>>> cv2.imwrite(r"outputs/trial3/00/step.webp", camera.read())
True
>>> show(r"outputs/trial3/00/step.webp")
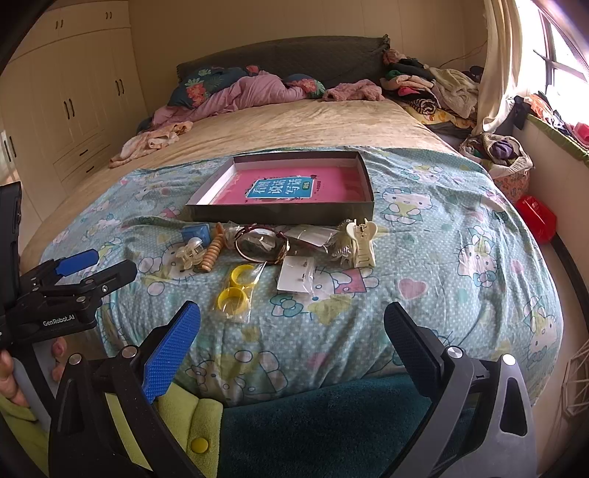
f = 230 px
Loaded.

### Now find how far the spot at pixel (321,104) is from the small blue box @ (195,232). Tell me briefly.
~50.0 inches

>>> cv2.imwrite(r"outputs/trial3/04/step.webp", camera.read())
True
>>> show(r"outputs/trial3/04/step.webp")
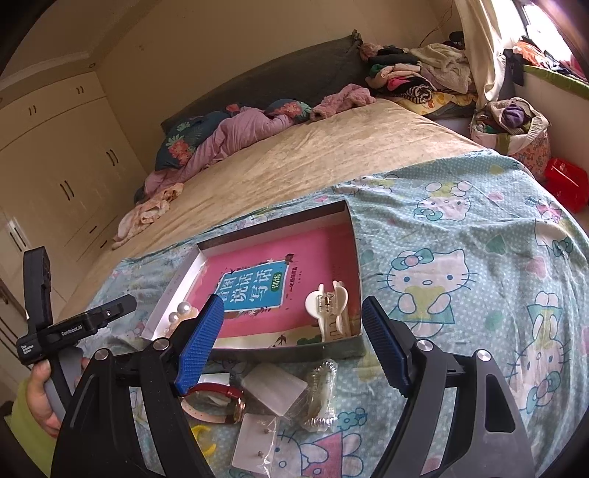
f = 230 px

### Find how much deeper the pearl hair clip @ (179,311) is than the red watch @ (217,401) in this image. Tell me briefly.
My estimate is 3.8 inches.

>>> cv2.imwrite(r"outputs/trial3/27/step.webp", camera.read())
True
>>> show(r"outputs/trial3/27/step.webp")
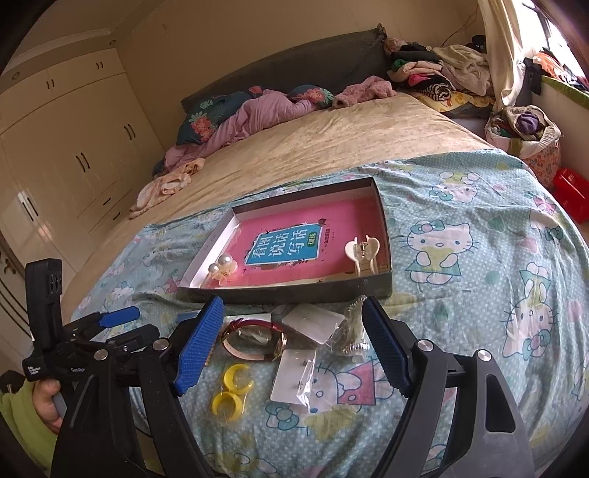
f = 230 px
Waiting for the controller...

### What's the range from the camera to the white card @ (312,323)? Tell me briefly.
9.0 inches, roughly.

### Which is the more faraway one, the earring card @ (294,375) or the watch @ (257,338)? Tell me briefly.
The watch is further.

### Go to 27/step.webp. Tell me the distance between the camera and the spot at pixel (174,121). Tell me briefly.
It's roughly 87.7 inches from the lens.

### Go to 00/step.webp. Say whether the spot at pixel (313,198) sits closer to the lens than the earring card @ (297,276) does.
nope

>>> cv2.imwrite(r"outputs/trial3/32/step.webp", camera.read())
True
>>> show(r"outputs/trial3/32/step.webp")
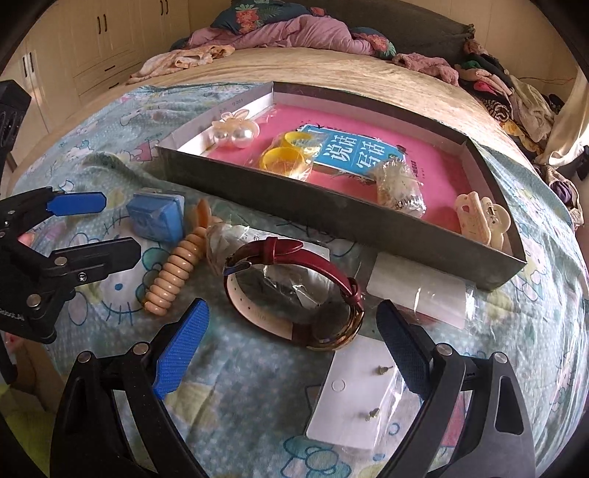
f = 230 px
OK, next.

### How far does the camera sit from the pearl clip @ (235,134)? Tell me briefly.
Its depth is about 7.7 inches.

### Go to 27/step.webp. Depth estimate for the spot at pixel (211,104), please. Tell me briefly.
It's 53.1 inches away.

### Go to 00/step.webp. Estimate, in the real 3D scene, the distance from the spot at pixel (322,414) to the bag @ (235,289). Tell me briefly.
Roughly 6.6 inches.

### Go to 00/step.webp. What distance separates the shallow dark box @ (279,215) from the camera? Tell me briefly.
Maybe 13.1 inches.

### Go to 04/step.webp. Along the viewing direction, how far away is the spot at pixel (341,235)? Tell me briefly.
I'd estimate 12.9 inches.

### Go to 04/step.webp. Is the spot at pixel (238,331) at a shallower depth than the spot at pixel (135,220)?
yep

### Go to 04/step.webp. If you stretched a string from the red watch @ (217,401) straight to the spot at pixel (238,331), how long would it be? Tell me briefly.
Somewhere around 3.6 inches.

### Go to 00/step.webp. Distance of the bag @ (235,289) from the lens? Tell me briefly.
Roughly 10.1 inches from the viewpoint.

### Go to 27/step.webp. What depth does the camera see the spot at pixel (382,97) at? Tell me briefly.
It's about 44.0 inches away.

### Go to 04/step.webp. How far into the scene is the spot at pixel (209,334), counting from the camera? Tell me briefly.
Its depth is about 3.8 inches.

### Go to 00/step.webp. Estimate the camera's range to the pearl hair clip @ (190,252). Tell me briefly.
11.7 inches, roughly.

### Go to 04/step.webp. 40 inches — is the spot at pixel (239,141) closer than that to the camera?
nope

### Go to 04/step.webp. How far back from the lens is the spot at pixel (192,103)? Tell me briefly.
It's roughly 71.6 inches from the lens.

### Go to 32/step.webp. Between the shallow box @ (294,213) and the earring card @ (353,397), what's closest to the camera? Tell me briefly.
The closer one is the earring card.

